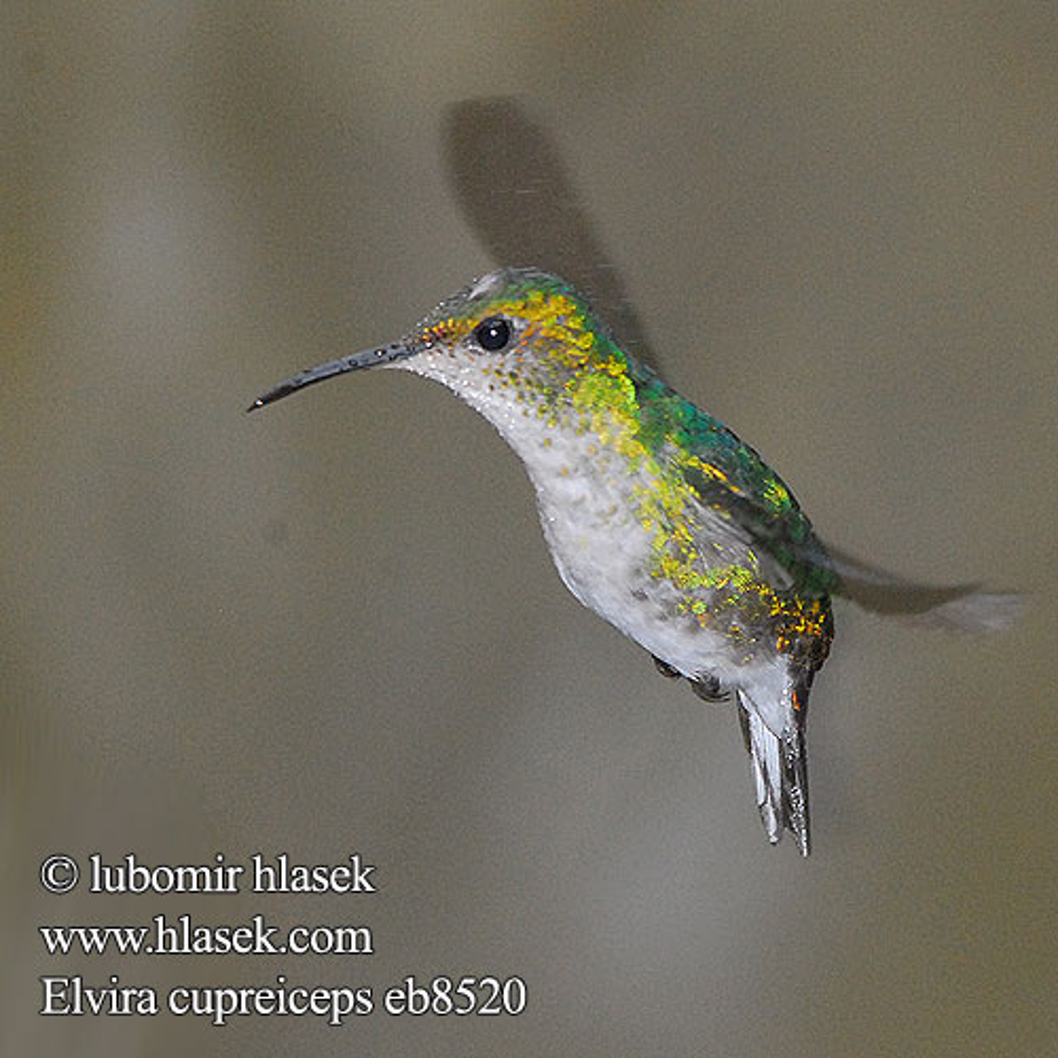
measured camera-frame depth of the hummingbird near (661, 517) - 16.6 cm
